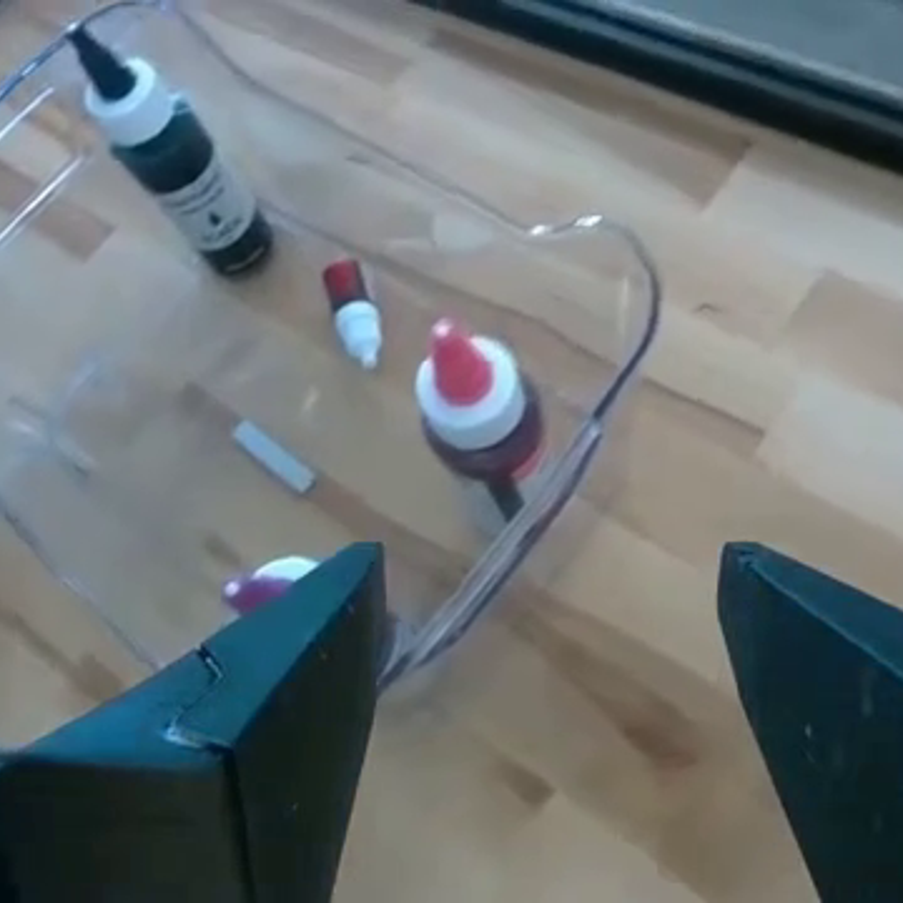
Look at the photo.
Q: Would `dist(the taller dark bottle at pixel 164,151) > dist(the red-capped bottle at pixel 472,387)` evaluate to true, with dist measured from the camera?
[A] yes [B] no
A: A
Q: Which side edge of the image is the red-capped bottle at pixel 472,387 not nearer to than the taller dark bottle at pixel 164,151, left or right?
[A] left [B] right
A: A
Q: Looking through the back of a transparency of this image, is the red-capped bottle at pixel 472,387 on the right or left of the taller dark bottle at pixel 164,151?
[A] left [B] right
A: A
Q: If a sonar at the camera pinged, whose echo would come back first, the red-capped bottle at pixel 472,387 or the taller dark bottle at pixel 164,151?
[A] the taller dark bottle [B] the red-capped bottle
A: B
